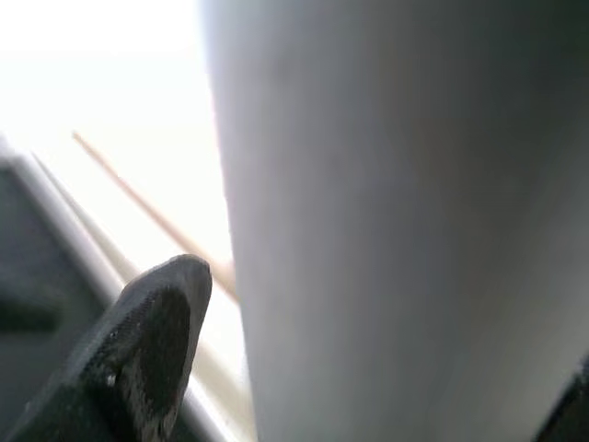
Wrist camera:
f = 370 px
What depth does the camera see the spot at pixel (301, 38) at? 2.5 in
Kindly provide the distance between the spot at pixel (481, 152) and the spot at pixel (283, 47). 1.6 in
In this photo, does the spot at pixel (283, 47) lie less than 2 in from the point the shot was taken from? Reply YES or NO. NO
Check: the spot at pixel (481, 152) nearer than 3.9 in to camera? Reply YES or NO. YES
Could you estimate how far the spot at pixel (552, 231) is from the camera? 2.1 in
